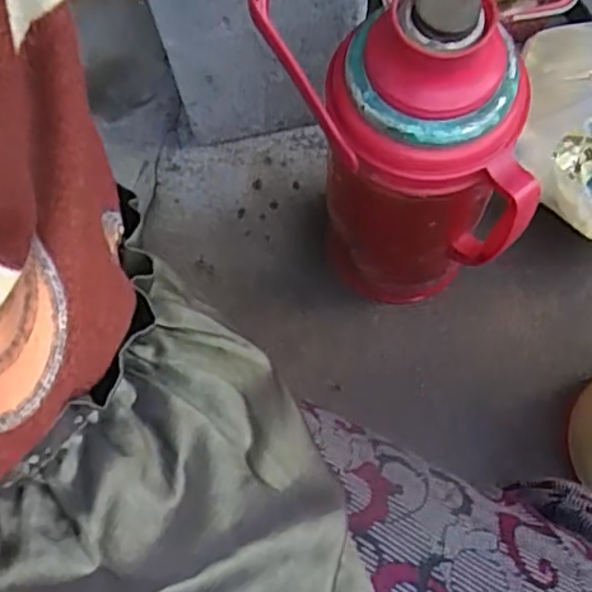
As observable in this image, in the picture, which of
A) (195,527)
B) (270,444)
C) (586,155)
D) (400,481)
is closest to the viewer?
(195,527)

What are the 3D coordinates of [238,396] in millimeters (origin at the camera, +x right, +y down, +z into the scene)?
(-17, 30, 221)

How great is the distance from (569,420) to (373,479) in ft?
1.53

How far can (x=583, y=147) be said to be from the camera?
0.77m

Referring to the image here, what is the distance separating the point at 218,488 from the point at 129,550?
3.0 centimetres

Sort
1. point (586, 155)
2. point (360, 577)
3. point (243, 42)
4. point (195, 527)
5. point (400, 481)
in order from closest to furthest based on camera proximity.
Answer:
point (195, 527) → point (360, 577) → point (400, 481) → point (243, 42) → point (586, 155)

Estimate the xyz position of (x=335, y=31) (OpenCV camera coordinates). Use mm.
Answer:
(38, -254, 696)

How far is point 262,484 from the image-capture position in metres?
0.22

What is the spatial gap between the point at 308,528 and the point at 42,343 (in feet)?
0.43

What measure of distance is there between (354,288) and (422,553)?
1.645 ft

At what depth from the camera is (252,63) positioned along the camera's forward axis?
2.350 feet

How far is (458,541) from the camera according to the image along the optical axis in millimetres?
287

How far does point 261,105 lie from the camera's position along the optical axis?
78.8 centimetres

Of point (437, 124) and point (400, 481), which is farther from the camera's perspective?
point (437, 124)

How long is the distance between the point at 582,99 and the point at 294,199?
1.088 feet

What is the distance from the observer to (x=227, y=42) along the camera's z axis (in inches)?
26.61

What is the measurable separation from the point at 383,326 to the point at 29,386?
25.07 inches

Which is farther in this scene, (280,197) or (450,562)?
(280,197)

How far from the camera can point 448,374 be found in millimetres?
770

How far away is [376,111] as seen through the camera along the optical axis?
510mm

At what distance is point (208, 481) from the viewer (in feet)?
0.69

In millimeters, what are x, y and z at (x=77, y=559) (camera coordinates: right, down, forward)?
(-55, 67, 186)

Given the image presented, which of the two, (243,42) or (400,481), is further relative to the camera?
(243,42)
